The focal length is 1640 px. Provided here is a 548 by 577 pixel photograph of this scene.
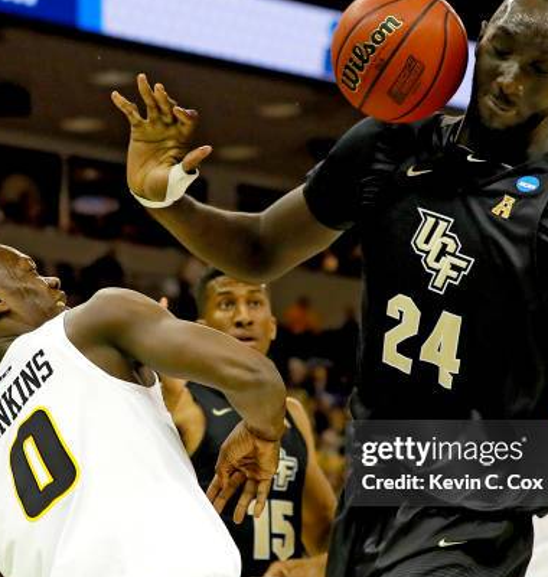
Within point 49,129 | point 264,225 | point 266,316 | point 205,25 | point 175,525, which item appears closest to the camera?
point 175,525

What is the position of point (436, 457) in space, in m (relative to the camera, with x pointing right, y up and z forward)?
(0.34, -0.35, 3.40)

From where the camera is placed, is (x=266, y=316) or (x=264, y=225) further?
(x=266, y=316)

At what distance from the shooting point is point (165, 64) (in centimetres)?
1725

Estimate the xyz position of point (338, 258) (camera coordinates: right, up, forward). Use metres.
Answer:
(0.84, 0.39, 21.43)

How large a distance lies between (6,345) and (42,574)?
21.1 inches

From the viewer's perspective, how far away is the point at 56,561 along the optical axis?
327 centimetres

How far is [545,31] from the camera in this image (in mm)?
3427

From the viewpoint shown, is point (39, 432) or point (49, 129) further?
point (49, 129)

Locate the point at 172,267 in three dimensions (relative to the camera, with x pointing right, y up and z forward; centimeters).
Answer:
(-122, 25, 1967)

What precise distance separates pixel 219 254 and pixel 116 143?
1652 centimetres

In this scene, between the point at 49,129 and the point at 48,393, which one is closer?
the point at 48,393

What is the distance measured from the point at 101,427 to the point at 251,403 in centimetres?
31

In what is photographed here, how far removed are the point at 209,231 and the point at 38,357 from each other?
613 mm

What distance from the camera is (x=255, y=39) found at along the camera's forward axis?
53.4ft

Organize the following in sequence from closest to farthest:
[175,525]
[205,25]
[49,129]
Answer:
1. [175,525]
2. [205,25]
3. [49,129]

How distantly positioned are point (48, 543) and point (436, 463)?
81 centimetres

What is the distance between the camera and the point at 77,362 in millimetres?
3345

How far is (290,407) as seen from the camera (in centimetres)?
570

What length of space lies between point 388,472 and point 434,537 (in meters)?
0.17

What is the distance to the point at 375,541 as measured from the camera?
11.3 ft

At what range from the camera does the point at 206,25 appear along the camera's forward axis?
16.0 meters

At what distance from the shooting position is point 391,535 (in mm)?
3408
